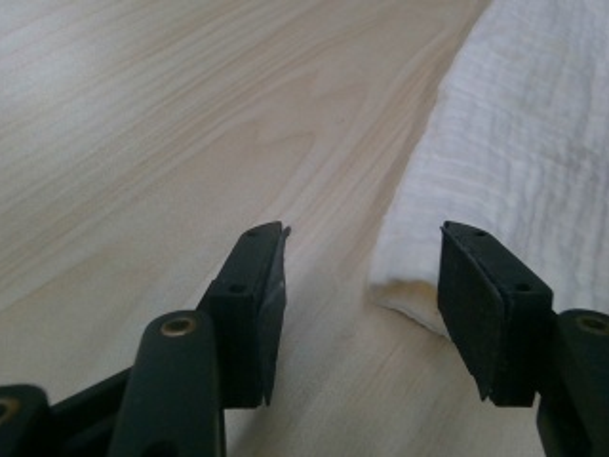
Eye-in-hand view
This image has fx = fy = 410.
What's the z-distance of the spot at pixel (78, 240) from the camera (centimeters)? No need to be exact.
14 centimeters
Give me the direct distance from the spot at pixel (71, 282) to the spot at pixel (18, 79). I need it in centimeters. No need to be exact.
10 centimeters
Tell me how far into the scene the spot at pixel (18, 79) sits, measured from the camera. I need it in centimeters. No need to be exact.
17 centimeters
